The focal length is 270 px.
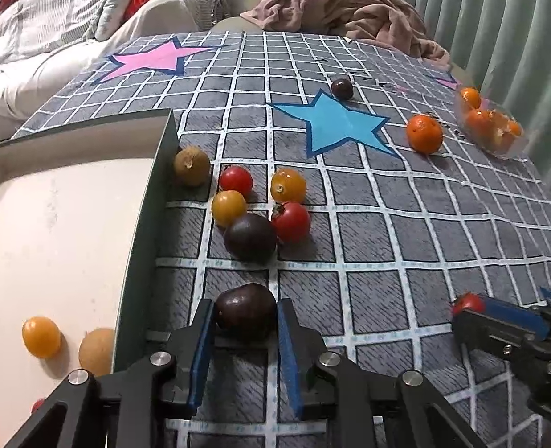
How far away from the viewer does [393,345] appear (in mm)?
125

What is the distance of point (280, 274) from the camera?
146 mm

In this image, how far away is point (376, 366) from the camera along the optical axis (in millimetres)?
118

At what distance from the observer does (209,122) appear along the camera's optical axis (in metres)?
0.230

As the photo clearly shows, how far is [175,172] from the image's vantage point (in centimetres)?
16.6

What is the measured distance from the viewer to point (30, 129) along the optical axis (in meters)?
0.225

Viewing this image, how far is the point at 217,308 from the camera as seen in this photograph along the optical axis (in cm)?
11.0

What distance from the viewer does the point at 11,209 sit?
0.149 metres

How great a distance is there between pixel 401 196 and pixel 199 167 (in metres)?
0.148

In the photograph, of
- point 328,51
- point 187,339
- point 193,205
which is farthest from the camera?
point 328,51

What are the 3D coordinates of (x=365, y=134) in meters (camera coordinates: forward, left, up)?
(0.243, -0.086, 0.085)

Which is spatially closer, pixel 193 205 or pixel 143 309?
pixel 143 309

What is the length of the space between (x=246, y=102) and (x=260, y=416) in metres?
0.262

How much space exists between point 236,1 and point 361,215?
142.8 centimetres

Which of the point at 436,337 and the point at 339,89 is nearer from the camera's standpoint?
the point at 436,337

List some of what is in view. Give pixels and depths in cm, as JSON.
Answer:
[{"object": "yellow tomato", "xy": [41, 337], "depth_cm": 8.6}, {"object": "dark purple fruit", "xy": [243, 317], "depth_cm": 10.8}, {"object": "green tray", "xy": [150, 208], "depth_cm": 13.4}]

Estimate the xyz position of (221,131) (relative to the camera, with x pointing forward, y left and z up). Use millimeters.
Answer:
(224, 45, 80)

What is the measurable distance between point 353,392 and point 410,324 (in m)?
0.089
